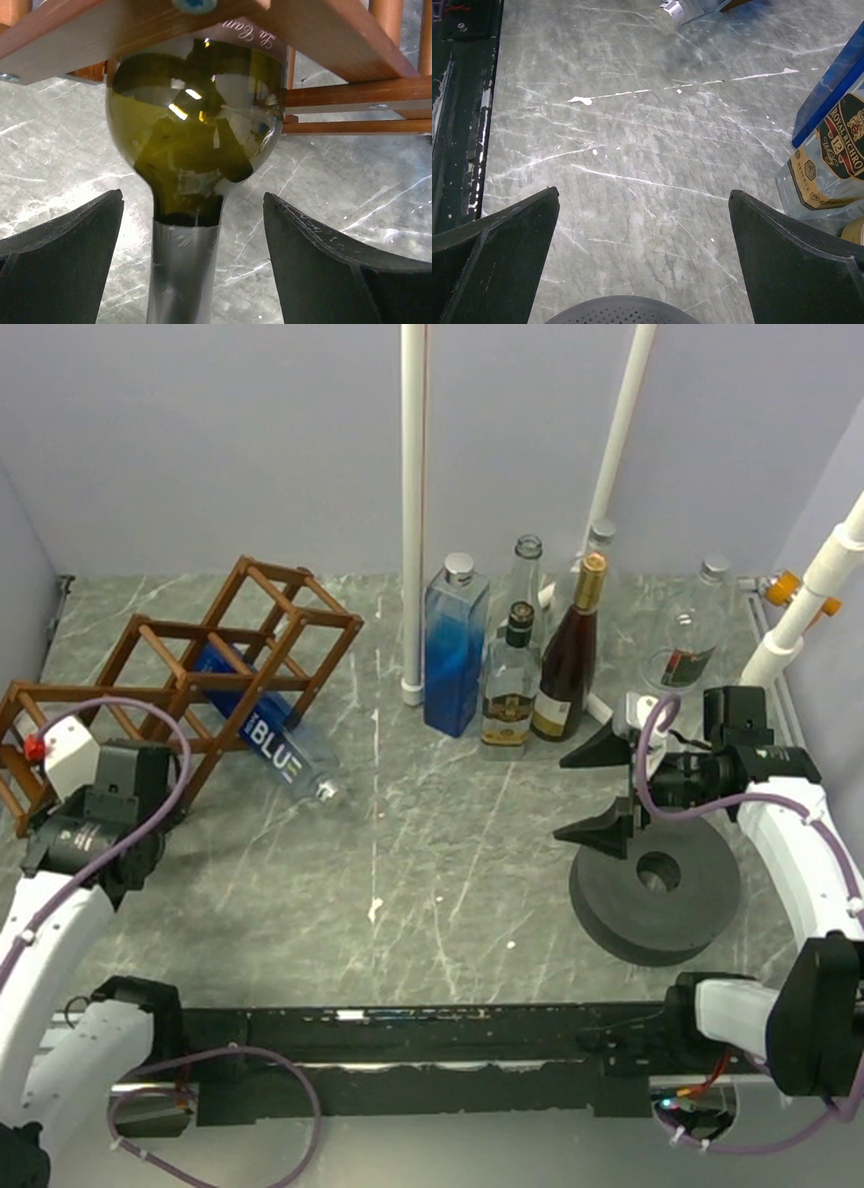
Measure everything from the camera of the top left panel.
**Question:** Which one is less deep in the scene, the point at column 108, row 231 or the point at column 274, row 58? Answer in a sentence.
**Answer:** The point at column 274, row 58 sits closer.

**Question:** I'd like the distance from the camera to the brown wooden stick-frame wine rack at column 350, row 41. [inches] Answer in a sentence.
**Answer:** I'd estimate 3.3 inches.

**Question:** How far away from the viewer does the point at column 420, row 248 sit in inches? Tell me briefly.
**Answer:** 11.4 inches, roughly.

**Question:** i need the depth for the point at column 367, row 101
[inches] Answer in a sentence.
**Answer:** That's 4.7 inches.

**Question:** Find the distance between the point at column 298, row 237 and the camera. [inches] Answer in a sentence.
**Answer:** It's roughly 3.7 inches from the lens.

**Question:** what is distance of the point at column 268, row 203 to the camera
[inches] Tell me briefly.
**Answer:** About 5.5 inches.

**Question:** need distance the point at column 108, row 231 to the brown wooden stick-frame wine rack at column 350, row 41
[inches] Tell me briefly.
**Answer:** Somewhere around 4.5 inches.

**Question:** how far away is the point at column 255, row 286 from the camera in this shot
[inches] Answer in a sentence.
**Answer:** It's about 11.0 inches away.

